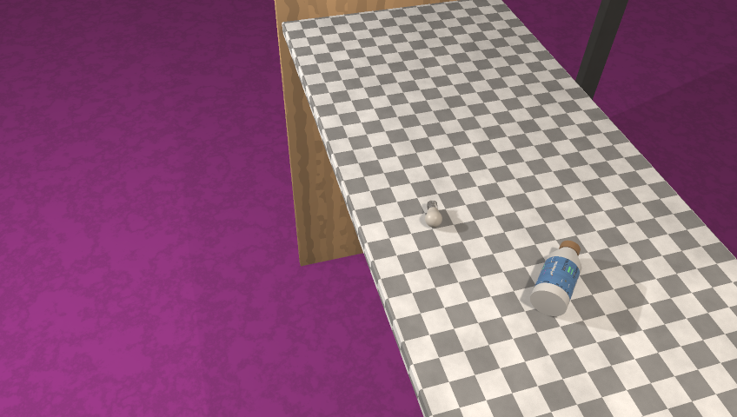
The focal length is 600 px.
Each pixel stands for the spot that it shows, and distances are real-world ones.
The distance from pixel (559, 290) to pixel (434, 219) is 22.2 cm.
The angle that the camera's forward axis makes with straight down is 44 deg.
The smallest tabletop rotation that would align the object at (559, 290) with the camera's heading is 27 deg.
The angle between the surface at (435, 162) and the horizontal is 0 deg.
